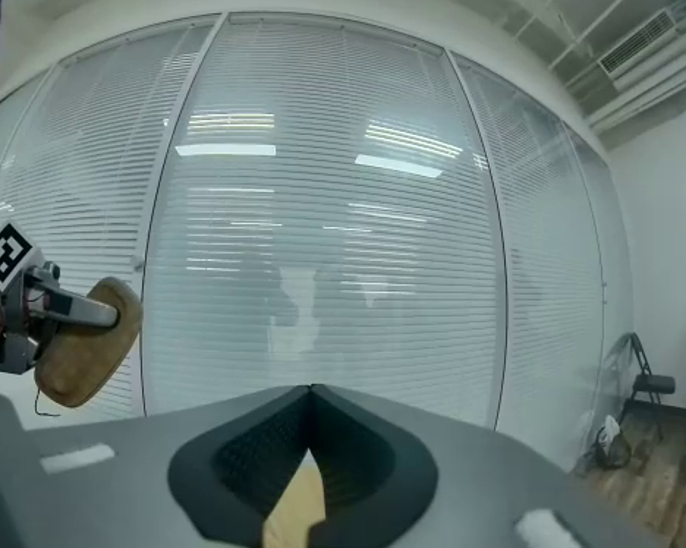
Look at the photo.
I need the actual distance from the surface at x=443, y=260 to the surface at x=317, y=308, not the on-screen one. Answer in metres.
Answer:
About 0.391m.
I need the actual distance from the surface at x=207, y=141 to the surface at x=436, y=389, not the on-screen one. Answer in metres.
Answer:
About 0.974m.
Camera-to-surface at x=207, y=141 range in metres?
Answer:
About 0.508m.
